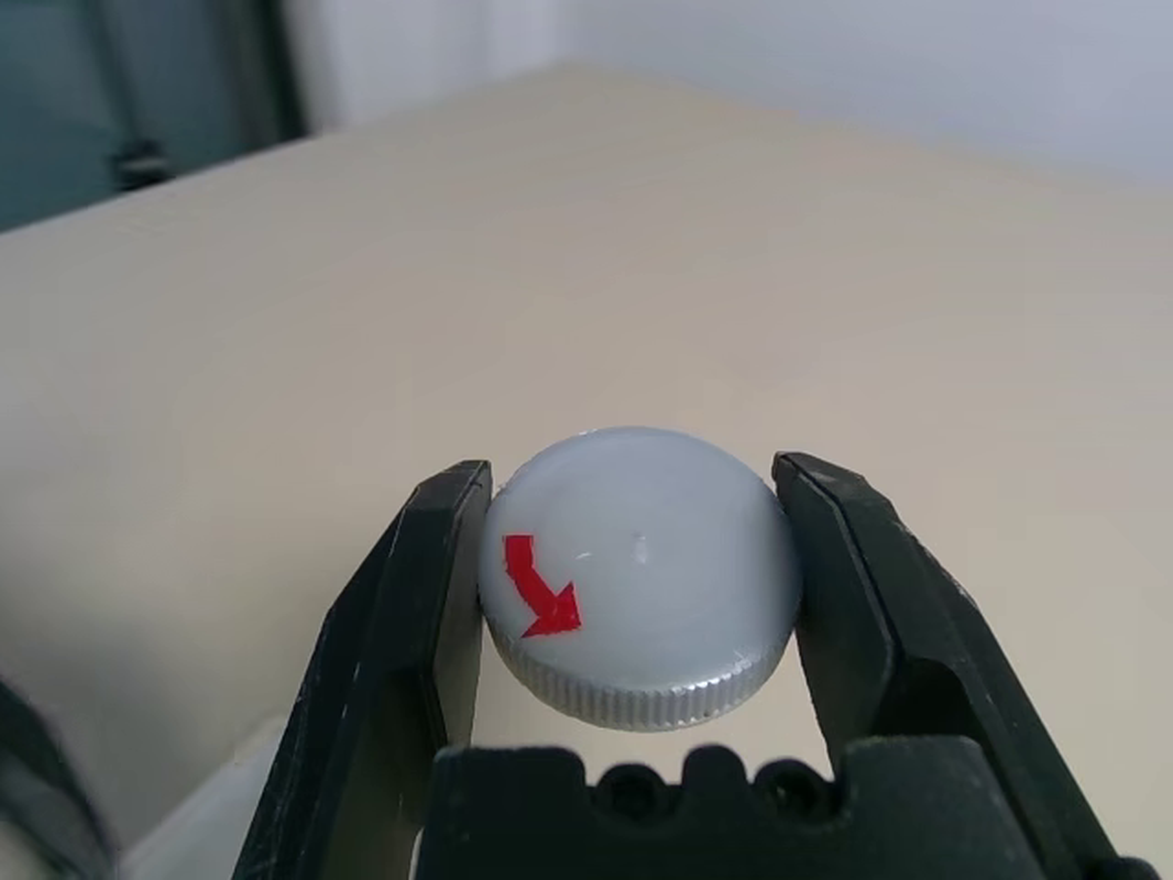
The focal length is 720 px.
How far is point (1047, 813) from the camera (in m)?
0.063
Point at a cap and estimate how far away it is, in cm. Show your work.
Location: (642, 580)
Endpoints: (479, 579), (800, 579)
Size in the image = 800 - 479 = 321 px
Actual size ~ 4.8 cm
Depth = focal length * actual size / size in the image = 720 * 4.8 / 321 = 10.8 cm
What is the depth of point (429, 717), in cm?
8.1
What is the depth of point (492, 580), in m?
0.105
